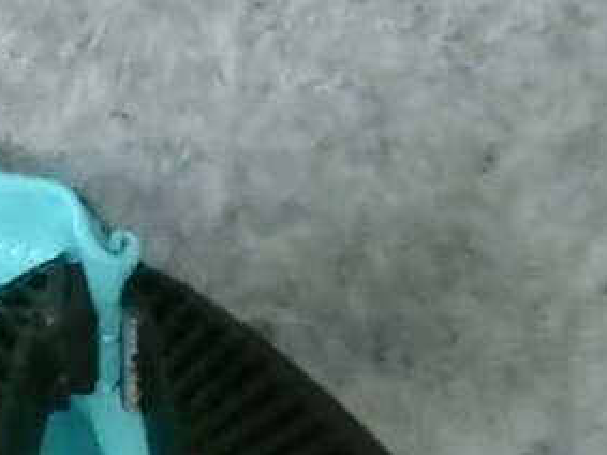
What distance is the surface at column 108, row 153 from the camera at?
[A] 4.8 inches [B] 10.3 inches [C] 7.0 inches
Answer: A
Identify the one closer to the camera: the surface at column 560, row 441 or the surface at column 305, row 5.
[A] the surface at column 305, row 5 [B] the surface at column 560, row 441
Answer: A
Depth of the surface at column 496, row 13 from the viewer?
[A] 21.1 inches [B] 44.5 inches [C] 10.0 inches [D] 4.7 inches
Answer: D
